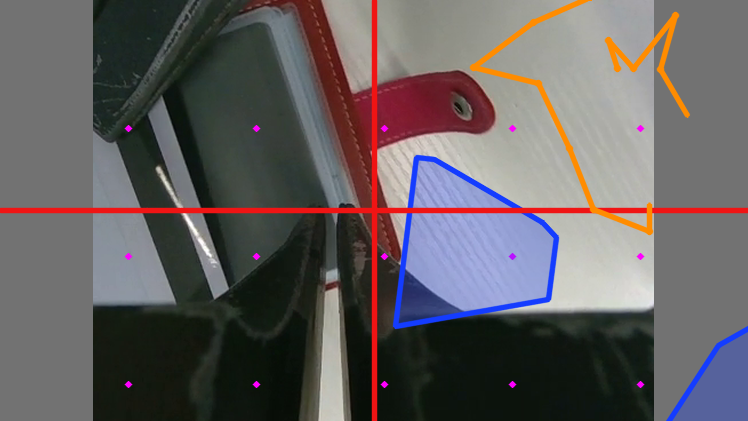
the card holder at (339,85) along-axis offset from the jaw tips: 0.04 m.
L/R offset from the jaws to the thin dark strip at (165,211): Left by 0.05 m.
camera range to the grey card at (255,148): 0.16 m.
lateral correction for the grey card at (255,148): Left.
